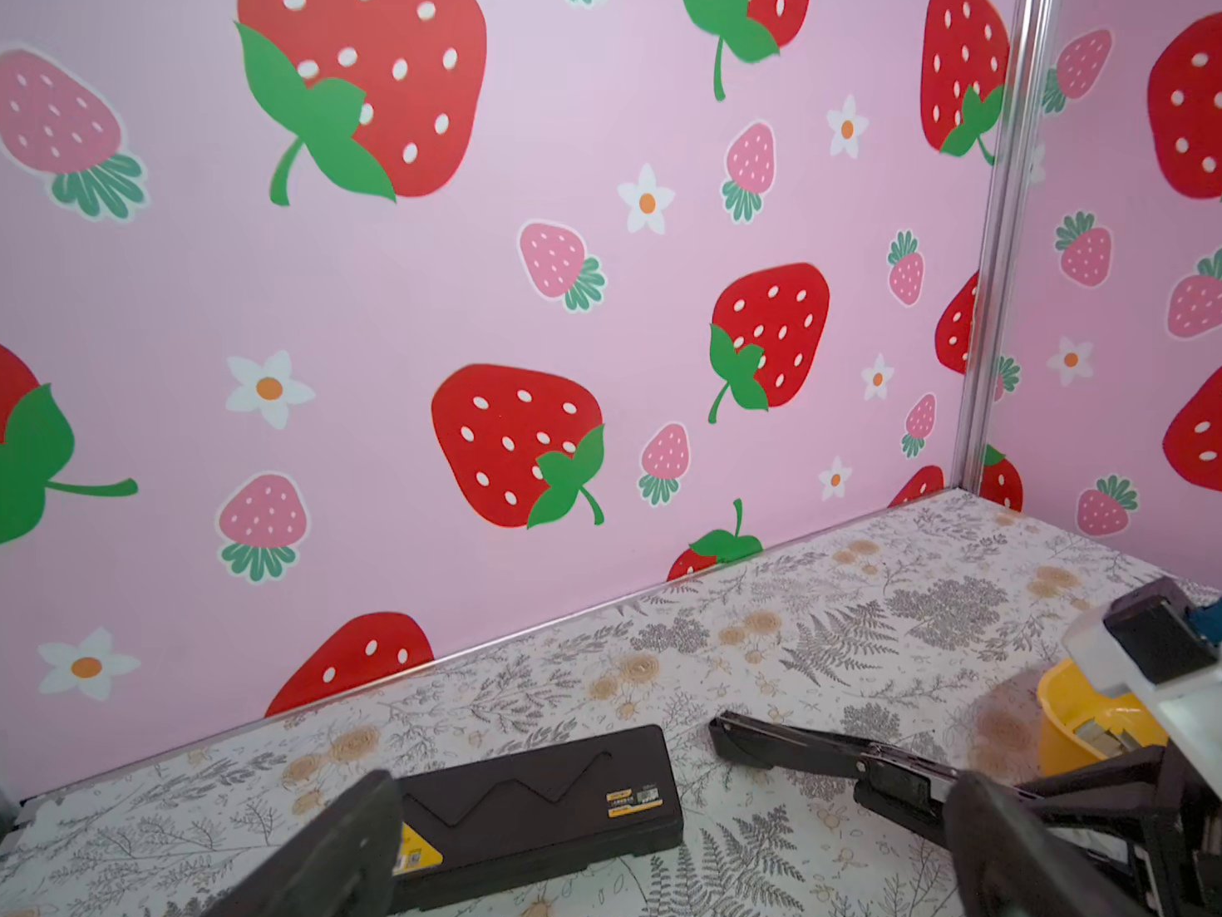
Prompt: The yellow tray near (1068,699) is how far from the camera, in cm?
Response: 45.2cm.

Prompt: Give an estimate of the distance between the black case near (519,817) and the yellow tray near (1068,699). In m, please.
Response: 0.437m.

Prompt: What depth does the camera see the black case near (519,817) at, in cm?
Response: 39.5cm.

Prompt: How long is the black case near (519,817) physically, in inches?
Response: 6.9in.

